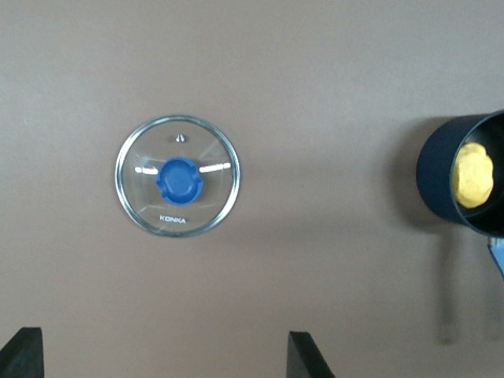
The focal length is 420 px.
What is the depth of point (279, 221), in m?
0.606
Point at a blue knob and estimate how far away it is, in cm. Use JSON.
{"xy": [180, 183], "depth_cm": 52.6}
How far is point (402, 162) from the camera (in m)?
0.607
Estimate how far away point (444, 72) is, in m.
0.594
